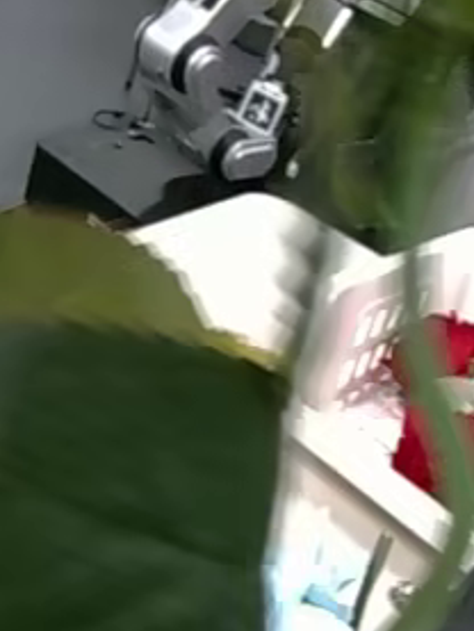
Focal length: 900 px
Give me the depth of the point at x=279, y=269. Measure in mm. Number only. 869
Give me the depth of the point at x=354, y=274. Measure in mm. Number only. 634
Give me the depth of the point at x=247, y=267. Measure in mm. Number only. 846
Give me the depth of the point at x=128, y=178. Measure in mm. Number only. 2269
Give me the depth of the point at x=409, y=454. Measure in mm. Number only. 597
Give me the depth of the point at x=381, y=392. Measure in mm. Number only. 720
